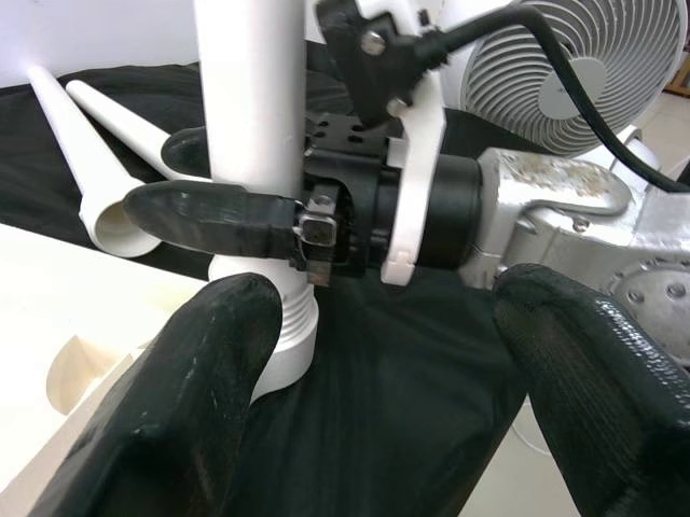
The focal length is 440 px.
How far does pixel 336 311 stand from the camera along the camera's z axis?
12.16 inches

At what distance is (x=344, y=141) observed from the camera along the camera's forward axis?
16.7 centimetres

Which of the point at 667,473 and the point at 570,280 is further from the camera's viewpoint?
the point at 570,280

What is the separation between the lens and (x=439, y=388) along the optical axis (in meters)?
0.26

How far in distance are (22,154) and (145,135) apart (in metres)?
0.12

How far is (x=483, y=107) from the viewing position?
1.549 feet

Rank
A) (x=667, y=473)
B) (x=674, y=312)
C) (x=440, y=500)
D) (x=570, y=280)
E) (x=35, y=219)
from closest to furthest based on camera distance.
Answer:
(x=667, y=473)
(x=570, y=280)
(x=674, y=312)
(x=440, y=500)
(x=35, y=219)

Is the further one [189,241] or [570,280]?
[189,241]

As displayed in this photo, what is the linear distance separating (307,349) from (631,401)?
0.20m

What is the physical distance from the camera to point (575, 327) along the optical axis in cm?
7.1

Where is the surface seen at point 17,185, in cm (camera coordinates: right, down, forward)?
(-28.7, -6.5, 37.9)

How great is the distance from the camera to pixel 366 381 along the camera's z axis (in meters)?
0.27

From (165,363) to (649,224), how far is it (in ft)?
0.53

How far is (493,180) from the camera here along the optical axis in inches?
6.20

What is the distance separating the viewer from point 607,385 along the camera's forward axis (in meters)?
0.06

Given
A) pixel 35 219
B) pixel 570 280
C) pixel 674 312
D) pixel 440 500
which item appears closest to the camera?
pixel 570 280

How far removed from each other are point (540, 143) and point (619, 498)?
0.50 m

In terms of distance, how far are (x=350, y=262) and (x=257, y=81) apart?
7.2 centimetres

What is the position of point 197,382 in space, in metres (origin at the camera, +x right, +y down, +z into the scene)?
(-0.021, 0.017, 0.062)

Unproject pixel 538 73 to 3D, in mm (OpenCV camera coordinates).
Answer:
(191, -187, 438)

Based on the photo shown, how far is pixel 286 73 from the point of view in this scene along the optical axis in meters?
0.15

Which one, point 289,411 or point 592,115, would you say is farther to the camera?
point 289,411
